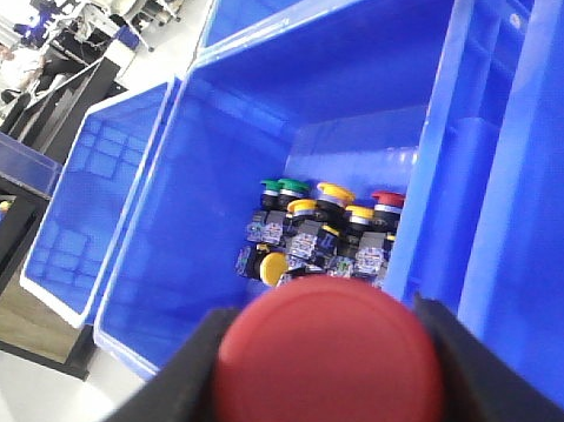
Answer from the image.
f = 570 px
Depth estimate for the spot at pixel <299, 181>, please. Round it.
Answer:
Approximately 25 in.
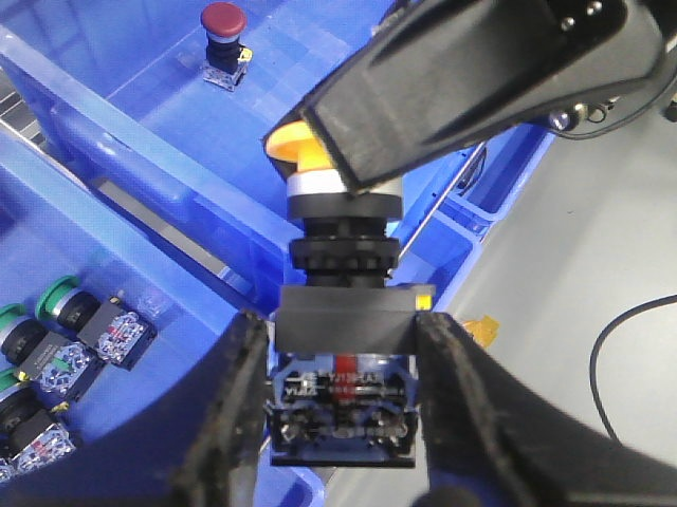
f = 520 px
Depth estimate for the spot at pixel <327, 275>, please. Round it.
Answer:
Approximately 5 in.
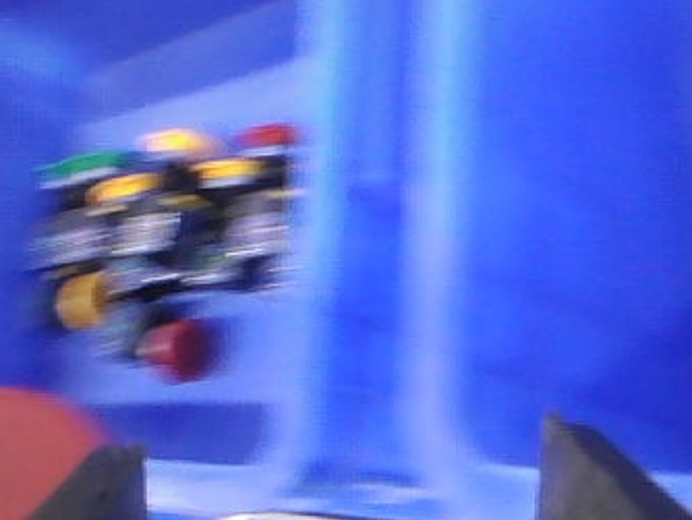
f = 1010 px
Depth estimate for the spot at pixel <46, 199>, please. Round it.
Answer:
Approximately 28 in.
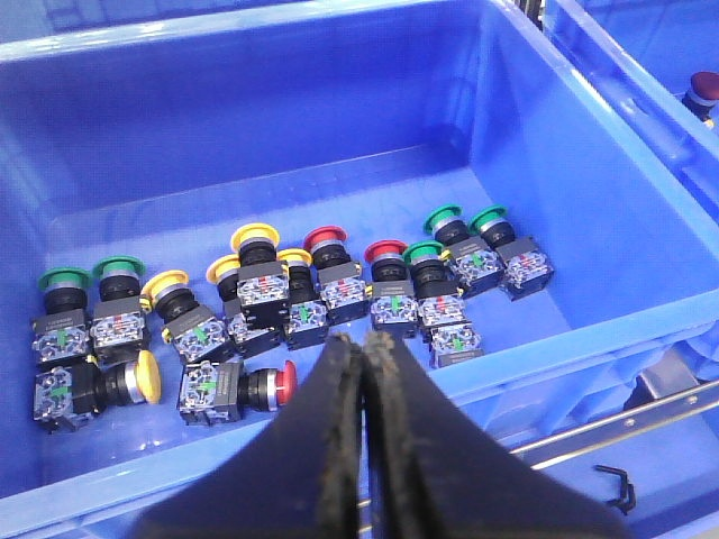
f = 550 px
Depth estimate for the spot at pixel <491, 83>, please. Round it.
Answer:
Approximately 19 in.
